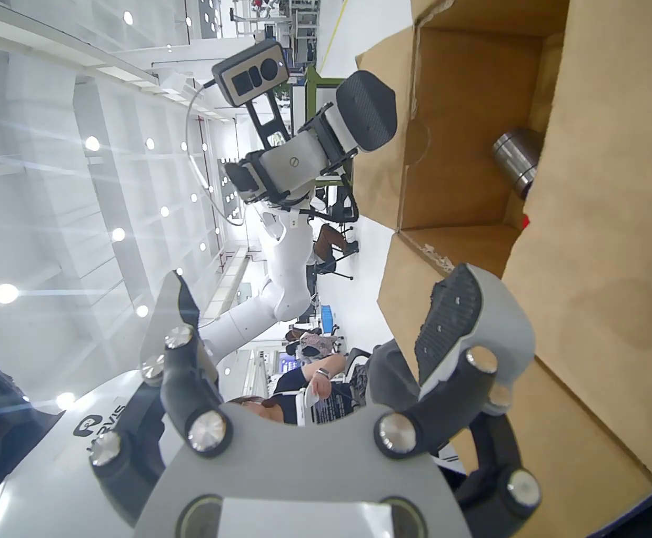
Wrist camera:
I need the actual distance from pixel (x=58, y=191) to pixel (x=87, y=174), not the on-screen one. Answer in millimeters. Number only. 583
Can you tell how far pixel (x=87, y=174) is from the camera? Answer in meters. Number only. 3.736
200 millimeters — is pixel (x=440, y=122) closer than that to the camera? no
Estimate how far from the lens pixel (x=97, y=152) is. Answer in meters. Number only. 3.820
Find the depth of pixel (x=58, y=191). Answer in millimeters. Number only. 3318
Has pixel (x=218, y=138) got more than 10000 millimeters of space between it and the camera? no
